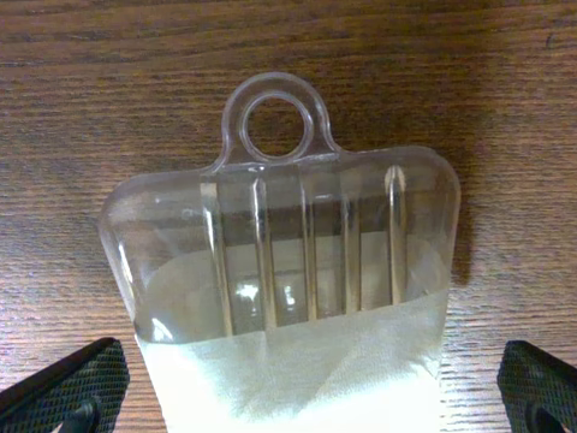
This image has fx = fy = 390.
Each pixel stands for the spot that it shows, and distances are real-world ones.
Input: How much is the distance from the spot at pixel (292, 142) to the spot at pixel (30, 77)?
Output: Roughly 6.7 cm.
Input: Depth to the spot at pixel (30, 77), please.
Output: It's roughly 10.0 cm from the lens.
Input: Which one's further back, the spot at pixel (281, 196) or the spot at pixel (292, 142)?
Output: The spot at pixel (292, 142), by depth.
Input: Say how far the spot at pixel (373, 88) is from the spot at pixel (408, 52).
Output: Best guess: 1.2 cm.
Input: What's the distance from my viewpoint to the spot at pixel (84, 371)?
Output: Roughly 8.1 cm from the viewpoint.
